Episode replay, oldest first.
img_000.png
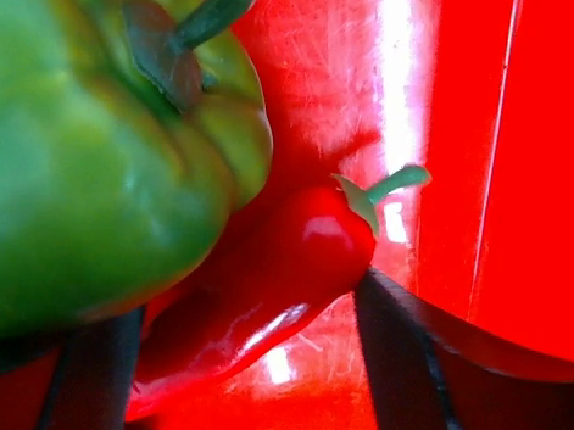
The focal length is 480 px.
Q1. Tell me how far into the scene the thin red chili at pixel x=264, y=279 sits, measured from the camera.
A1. roughly 12.3 cm

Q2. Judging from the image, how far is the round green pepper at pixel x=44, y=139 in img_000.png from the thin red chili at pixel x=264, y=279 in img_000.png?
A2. roughly 7.1 cm

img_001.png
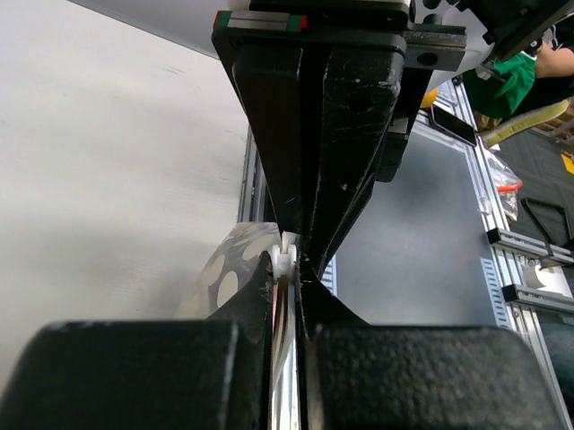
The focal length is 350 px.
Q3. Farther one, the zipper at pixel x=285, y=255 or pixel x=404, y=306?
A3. pixel x=404, y=306

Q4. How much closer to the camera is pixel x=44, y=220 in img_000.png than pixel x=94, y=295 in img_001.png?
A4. 30.7 cm

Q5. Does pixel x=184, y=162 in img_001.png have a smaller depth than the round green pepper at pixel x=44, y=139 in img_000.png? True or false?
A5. false

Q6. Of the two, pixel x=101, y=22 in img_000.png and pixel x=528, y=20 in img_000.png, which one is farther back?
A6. pixel x=528, y=20 in img_000.png

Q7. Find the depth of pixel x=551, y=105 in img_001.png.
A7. roughly 142.1 cm

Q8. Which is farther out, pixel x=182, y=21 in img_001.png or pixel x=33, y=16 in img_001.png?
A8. pixel x=182, y=21 in img_001.png

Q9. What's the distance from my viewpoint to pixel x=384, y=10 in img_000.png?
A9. roughly 12.6 cm

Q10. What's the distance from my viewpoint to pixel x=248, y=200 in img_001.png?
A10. roughly 51.8 cm

